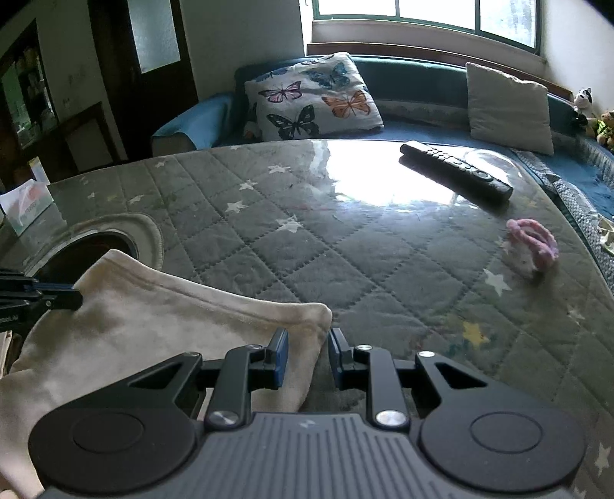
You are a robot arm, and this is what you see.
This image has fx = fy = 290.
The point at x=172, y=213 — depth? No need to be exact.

About 13 inches

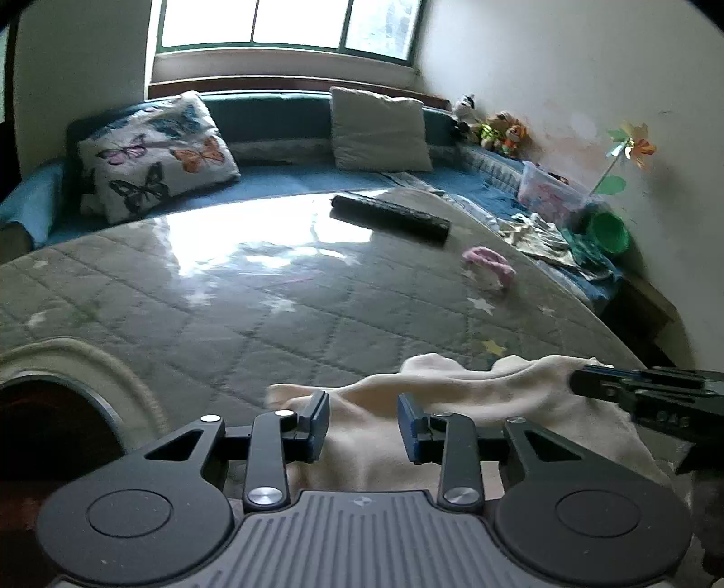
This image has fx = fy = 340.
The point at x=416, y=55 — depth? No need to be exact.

About 88 inches

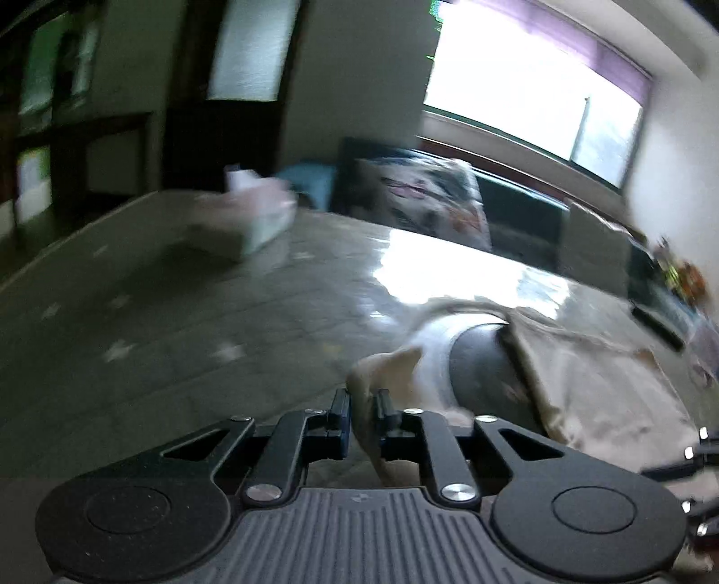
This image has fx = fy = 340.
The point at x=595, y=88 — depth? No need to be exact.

About 74 inches

